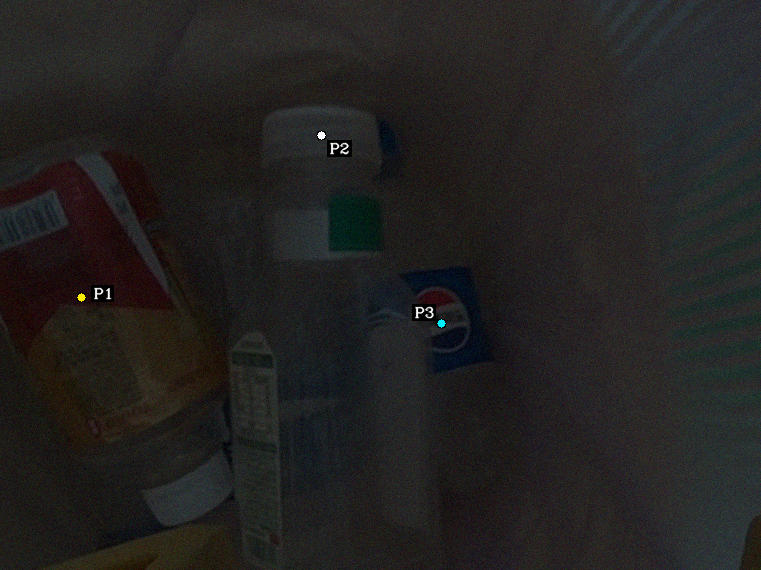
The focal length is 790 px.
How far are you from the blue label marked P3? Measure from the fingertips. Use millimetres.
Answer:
215 mm.
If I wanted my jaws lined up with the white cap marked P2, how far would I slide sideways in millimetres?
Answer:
Left: 54 mm.
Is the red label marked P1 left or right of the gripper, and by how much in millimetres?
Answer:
Left: 125 mm.
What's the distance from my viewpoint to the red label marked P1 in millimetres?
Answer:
243 mm.
